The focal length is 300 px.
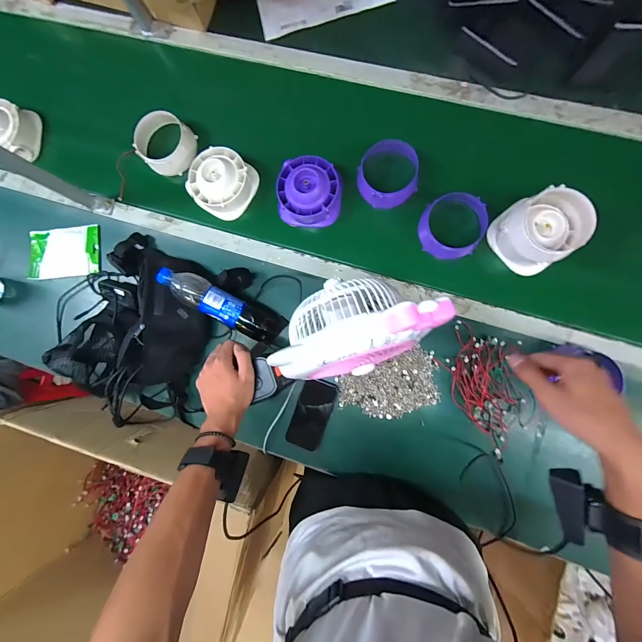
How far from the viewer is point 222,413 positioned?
0.461 m

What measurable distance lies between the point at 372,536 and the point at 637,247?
841 mm

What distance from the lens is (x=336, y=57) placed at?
68.6cm

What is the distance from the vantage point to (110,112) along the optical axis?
759mm

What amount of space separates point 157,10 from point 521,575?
157.2 cm

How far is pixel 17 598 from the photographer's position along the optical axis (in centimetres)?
66.2

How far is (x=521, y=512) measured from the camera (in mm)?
584

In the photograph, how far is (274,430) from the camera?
0.644 m

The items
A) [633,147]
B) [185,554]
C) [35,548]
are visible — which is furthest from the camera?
[35,548]

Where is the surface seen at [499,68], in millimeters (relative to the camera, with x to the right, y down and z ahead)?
(360, -510, 604)

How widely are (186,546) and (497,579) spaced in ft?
3.017

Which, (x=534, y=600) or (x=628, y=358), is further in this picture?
(x=534, y=600)

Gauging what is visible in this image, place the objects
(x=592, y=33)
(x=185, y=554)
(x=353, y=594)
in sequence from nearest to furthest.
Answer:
(x=185, y=554) → (x=353, y=594) → (x=592, y=33)

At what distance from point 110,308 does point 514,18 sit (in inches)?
39.54

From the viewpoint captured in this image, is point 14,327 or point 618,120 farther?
point 14,327

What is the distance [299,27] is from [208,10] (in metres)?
0.195

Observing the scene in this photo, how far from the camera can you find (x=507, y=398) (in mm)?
596

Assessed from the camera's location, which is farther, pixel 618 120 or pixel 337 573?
pixel 618 120

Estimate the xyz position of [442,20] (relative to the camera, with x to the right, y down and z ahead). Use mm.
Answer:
(245, -607, 604)

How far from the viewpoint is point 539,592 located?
2.498ft

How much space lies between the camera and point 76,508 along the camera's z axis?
2.642 ft

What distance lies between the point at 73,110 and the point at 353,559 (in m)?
1.094

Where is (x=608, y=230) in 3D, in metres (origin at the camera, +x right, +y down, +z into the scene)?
(0.678, -0.212, 0.706)
